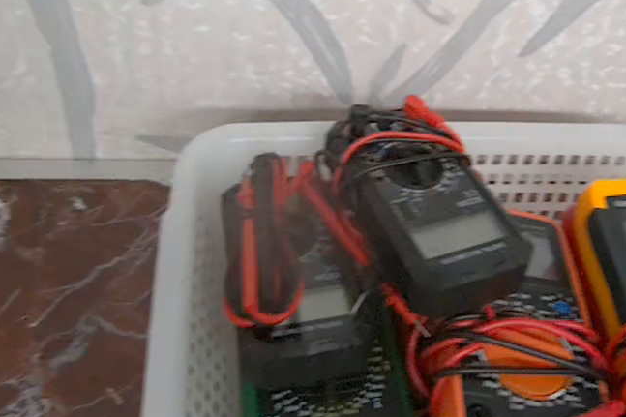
1. For the black meter @ 446,245 to come early in a sideways sweep across the picture, which side should the sweep start on, right or left?
right
2. If the image were flipped top to bottom before planning, on which side, left or right, would the black meter @ 446,245 appear?
right
